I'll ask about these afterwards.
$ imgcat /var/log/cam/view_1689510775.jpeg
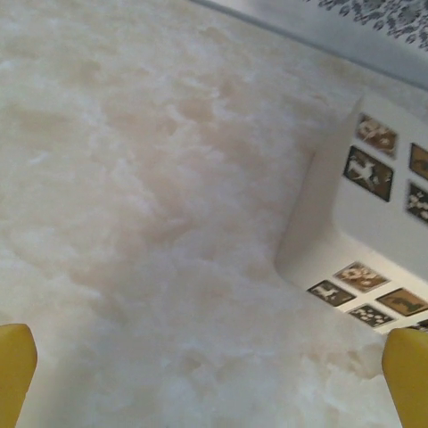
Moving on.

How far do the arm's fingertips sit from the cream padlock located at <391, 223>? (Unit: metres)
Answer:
0.193 meters.
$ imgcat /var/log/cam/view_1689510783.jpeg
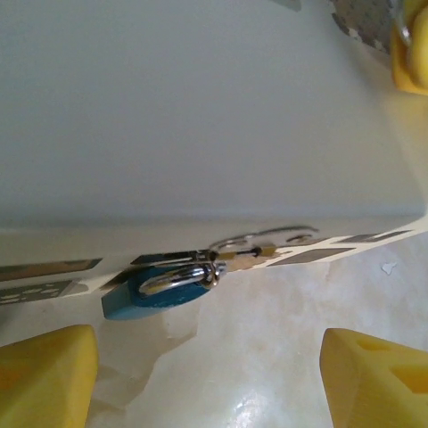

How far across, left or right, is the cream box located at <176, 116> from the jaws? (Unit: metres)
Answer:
0.005 meters to the left.
